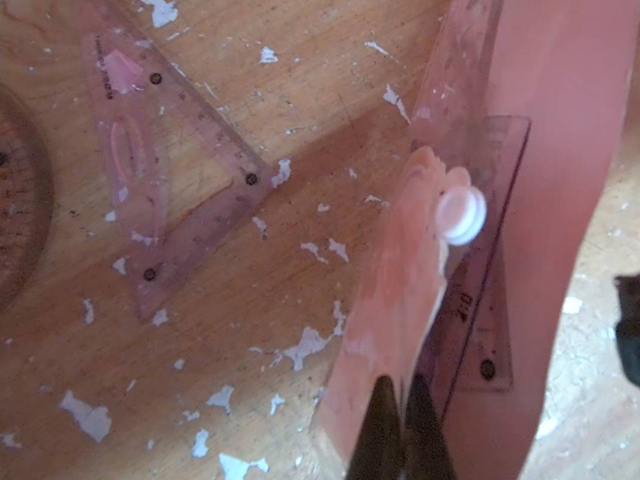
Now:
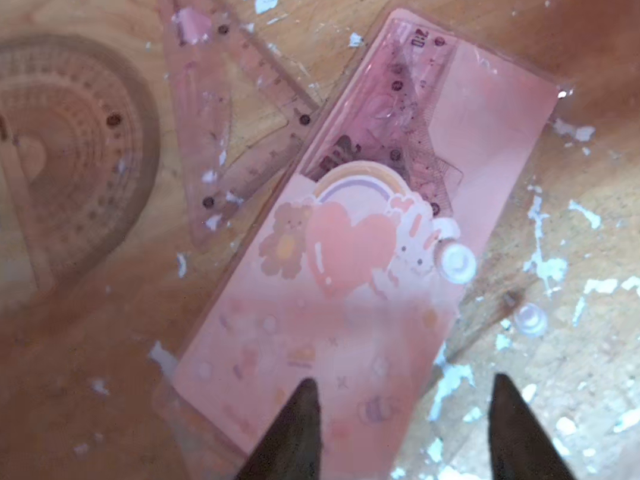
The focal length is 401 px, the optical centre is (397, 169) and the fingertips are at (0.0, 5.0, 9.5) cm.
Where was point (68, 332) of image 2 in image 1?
out of view
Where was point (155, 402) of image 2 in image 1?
[71, 450]
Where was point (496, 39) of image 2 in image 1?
[421, 50]
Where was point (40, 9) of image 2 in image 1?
out of view
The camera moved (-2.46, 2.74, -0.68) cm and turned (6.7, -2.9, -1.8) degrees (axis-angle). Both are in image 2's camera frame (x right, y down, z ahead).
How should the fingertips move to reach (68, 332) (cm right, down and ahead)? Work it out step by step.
Same point in image 1: out of view, so can't triangulate
Estimated depth: about 14.0 cm
Right of the camera: about -11.6 cm
Down from the camera: about 5.4 cm
From the fingertips = (right, down, depth) - fingertips = (-11.6, 5.4, 14.0) - (0.0, 5.0, 9.5) = (-11.6, 0.4, 4.5) cm
Between the fingers? no
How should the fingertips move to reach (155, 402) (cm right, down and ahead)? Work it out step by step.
Same point in image 1: (71, 450)
Lens distortion: small
With the camera's turn undone = (71, 450) rotated by (-6.7, 2.9, 1.8) degrees = (66, 501)
Parallax in y = 501 - 402 = 99 px
Pixels from centre = 501 - 169 = 332 px
Depth = (focal length * move down - pixels from centre * move ahead) / parallax = (401 * 2.74 - 332 * (-0.68)) / 99 = (1098.74 - (-225.76)) / 99 = 1324.5 / 99 = 13.4 cm
Right of the camera: about -8.1 cm
Down from the camera: about 7.3 cm
From the fingertips = (right, down, depth) - fingertips = (-8.1, 7.3, 13.4) - (0.0, 5.0, 9.5) = (-8.1, 2.3, 3.9) cm
Between the fingers? no
